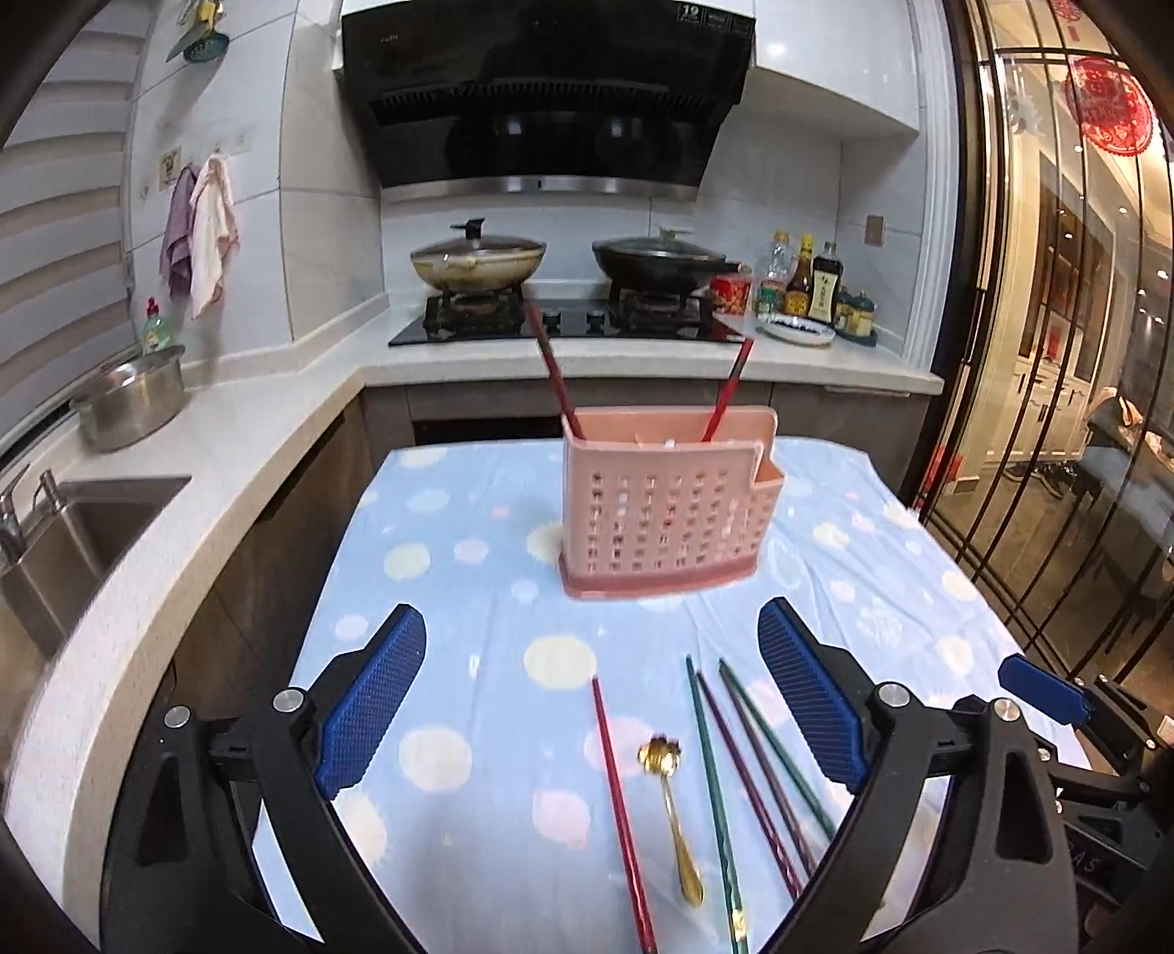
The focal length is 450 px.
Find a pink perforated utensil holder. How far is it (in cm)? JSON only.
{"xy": [658, 518], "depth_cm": 34.2}
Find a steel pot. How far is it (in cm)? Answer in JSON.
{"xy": [475, 263], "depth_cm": 83.9}
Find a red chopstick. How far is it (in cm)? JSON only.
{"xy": [743, 352], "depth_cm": 36.1}
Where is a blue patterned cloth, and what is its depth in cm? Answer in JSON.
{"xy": [478, 816], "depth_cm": 21.1}
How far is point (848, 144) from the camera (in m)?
0.998
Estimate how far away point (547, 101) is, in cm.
79.9
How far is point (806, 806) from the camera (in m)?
0.212
